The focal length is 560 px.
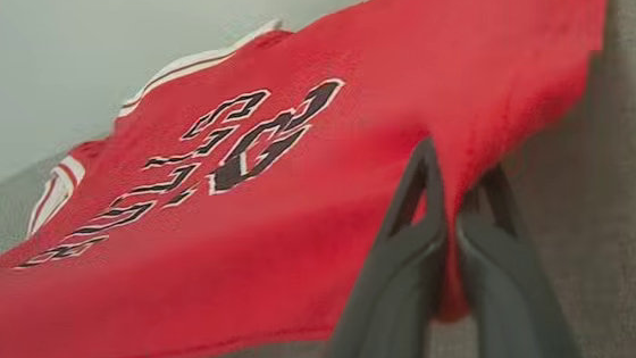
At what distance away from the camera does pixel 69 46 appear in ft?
2.080

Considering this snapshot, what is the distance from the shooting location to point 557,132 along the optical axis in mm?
184

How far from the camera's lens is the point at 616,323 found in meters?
0.140

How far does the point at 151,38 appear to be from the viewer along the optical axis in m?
0.600

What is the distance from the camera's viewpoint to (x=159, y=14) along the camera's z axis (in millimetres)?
572

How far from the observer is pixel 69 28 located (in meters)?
0.612

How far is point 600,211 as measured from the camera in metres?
0.158

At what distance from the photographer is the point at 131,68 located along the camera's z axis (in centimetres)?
64.2

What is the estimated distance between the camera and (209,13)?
55.9 centimetres
